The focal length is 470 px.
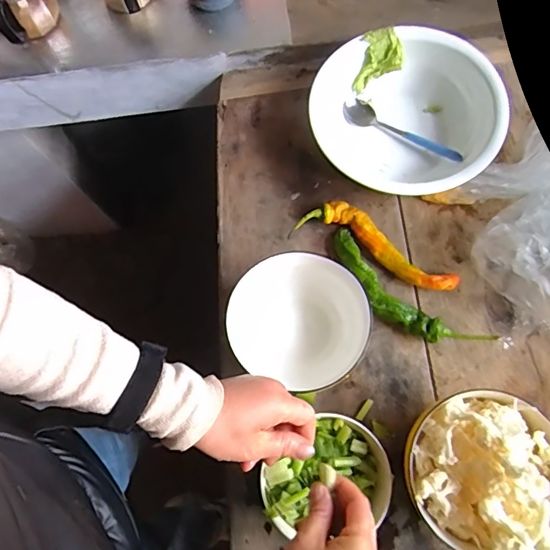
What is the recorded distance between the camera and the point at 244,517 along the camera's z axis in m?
0.52

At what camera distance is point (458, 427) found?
1.508ft

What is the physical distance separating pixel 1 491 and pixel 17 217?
1162 millimetres

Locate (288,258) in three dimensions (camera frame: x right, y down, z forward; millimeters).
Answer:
(15, -18, 510)

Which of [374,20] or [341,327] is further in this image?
[374,20]

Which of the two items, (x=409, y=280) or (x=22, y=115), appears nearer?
(x=409, y=280)

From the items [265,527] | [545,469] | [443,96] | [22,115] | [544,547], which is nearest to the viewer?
[544,547]

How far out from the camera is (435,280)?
559 mm

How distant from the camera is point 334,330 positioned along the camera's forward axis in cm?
54.3

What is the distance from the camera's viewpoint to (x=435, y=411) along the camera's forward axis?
46.3 centimetres

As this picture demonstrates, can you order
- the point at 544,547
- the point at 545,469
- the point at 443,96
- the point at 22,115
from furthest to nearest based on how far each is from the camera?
1. the point at 22,115
2. the point at 443,96
3. the point at 545,469
4. the point at 544,547

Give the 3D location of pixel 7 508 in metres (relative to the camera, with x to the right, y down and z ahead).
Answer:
(-0.108, 0.094, 0.191)

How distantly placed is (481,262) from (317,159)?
0.813 feet

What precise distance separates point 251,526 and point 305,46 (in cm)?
62.1

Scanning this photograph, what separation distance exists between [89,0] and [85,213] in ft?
1.98

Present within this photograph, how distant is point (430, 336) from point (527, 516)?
19.4 cm

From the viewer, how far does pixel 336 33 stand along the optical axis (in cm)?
65.8

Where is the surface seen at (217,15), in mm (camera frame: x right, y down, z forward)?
(-81, -368, 667)

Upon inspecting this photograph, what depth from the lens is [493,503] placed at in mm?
416

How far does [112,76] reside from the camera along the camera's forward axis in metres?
0.68

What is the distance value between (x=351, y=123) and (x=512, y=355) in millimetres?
353

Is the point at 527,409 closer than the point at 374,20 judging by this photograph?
Yes

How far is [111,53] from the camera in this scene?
66.1 centimetres
